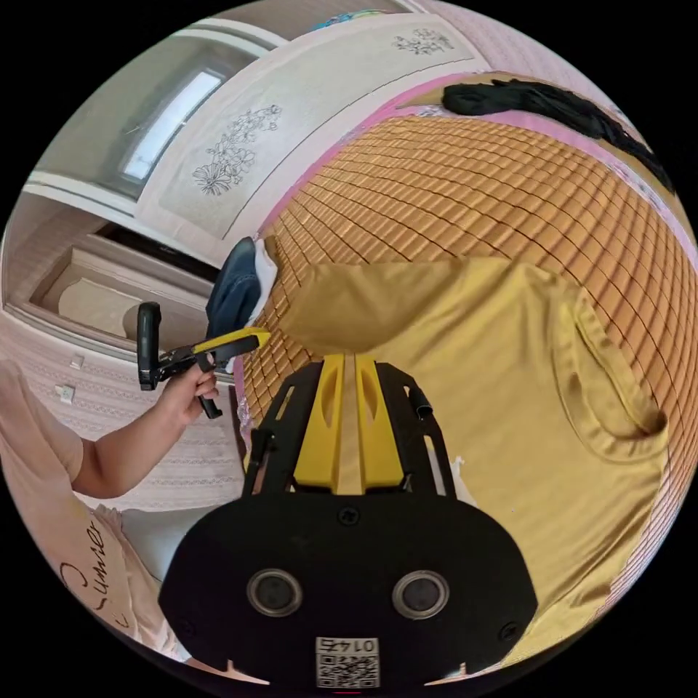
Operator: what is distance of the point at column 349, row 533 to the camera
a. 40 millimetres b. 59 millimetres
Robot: a
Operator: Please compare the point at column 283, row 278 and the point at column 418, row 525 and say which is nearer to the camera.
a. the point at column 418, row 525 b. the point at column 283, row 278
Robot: a
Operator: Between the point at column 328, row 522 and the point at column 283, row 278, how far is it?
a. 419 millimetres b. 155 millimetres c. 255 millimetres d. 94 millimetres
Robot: a
